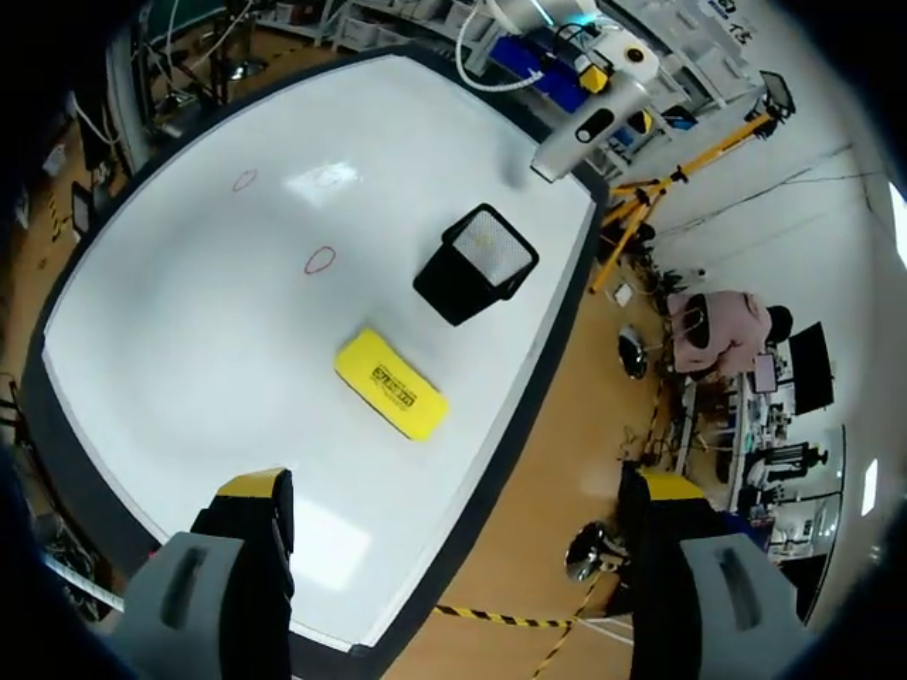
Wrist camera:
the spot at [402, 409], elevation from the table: 2.6 centimeters
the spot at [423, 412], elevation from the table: 2.7 centimeters
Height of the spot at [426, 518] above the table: 0.0 centimeters
